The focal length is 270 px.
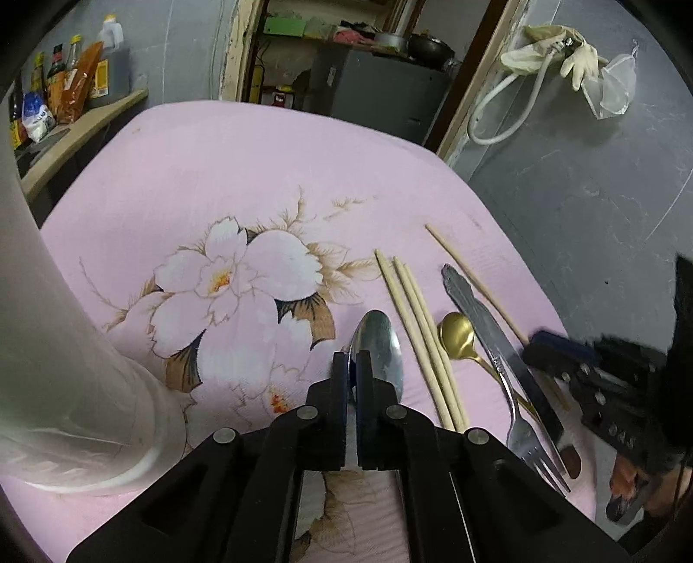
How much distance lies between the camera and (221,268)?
139 mm

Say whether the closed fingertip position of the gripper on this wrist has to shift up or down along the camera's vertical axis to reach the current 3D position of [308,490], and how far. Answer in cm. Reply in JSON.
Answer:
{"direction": "down", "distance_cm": 4.8}

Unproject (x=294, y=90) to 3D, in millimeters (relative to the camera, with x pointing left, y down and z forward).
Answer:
(329, -1238, 1262)

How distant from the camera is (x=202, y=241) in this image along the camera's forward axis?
0.146 meters

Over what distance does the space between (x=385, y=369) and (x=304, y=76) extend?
1.645m

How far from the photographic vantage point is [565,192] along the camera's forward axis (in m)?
0.501

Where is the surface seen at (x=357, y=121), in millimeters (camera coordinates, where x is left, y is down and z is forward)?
(-42, -724, 958)

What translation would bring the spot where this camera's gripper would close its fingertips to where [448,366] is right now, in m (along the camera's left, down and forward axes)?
(-0.058, 0.008, 0.012)

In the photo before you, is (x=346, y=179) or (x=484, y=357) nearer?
(x=484, y=357)

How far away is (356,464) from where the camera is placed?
0.334 ft

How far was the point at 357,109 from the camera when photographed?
908 millimetres

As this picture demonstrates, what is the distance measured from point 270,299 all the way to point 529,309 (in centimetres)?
20.7

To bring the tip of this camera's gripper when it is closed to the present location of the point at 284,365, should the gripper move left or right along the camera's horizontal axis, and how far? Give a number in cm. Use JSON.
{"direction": "left", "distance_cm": 3.0}

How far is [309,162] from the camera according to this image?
0.744 feet

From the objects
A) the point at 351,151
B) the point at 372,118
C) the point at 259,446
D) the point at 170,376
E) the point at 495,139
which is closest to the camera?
the point at 259,446

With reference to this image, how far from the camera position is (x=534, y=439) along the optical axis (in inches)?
4.76

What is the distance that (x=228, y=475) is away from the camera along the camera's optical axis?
5.1cm

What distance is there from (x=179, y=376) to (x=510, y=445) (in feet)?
0.604

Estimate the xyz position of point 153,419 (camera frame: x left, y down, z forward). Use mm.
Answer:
(69, 45, 67)

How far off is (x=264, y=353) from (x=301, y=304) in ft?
0.115

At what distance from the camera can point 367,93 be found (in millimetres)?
852

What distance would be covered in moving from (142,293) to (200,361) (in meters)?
0.057

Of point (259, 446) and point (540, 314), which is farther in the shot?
point (540, 314)

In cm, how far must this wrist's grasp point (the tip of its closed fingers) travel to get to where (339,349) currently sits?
0.8

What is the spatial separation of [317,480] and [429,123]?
52.58 inches

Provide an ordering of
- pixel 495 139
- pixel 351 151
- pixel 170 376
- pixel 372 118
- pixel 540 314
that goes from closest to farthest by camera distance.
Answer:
pixel 170 376
pixel 540 314
pixel 351 151
pixel 495 139
pixel 372 118

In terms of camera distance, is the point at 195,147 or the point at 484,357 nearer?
the point at 484,357
